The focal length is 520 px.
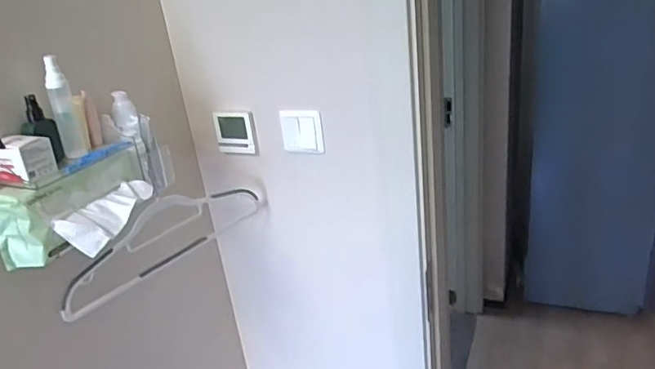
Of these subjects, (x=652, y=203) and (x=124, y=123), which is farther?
(x=652, y=203)

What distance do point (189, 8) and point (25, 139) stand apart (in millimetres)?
419

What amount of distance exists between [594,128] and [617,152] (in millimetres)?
134

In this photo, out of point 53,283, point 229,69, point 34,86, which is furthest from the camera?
point 229,69

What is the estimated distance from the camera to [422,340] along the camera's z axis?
43.15 inches

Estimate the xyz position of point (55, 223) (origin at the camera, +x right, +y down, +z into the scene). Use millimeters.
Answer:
(-370, 53, 706)

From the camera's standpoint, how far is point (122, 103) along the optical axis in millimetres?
872

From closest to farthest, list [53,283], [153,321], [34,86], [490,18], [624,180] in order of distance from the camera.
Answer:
[34,86], [53,283], [153,321], [490,18], [624,180]

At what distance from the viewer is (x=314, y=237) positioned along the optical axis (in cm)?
110.7

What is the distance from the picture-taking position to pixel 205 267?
1.210m

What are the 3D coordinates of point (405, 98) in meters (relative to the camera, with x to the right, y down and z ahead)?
(0.132, -0.146, 0.876)

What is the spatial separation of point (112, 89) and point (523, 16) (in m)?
2.051

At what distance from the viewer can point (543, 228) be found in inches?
94.70

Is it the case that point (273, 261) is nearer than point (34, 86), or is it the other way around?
point (34, 86)

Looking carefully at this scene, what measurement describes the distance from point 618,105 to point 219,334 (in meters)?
1.844

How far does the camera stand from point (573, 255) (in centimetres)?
235.5

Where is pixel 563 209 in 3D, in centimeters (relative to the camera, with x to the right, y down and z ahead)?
(106.4, 11.2, 234.2)

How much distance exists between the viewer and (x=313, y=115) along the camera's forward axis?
3.170 ft

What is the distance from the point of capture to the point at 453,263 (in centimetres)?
241.7

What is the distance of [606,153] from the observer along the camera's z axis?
220.0 cm

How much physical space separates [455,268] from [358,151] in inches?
64.67

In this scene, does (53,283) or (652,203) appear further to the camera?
(652,203)

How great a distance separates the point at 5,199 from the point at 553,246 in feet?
7.453
